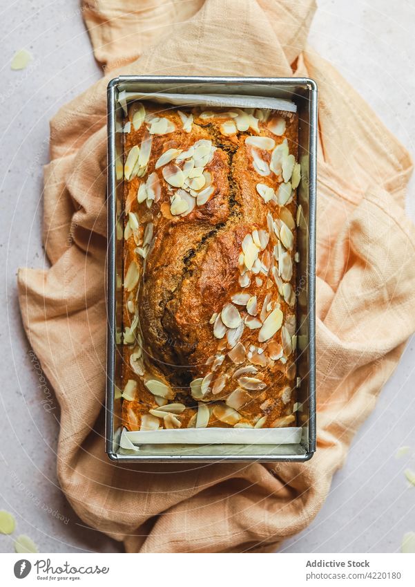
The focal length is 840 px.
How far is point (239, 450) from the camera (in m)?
0.509
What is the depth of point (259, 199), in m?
0.507
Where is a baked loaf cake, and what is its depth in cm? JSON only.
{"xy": [209, 267], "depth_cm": 48.9}
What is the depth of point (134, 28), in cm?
58.3
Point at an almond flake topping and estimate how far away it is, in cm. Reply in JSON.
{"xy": [271, 325], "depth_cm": 50.7}
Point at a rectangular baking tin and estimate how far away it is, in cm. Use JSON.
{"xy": [304, 266], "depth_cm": 52.0}
